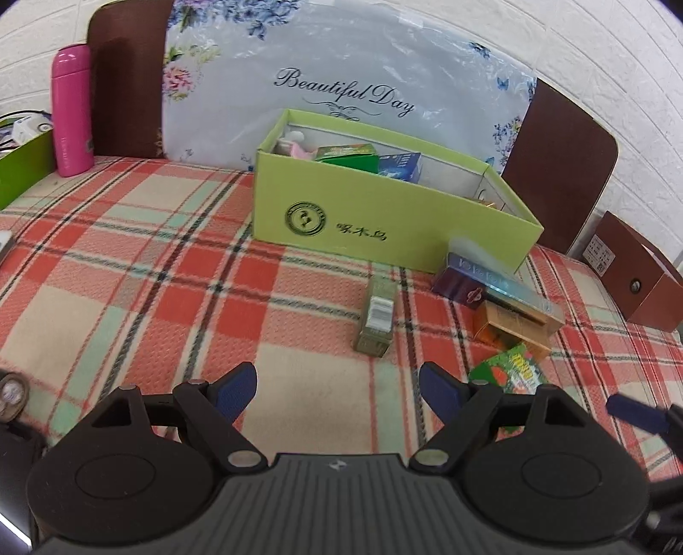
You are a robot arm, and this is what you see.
how far between the plaid tablecloth near [150, 273] and the point at [539, 111]
Round it. Don't use digits.
twenty inches
what is distance of the point at [284, 410] to the camera
Round it. Don't use digits.
seven inches
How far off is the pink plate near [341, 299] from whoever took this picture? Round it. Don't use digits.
not in this picture
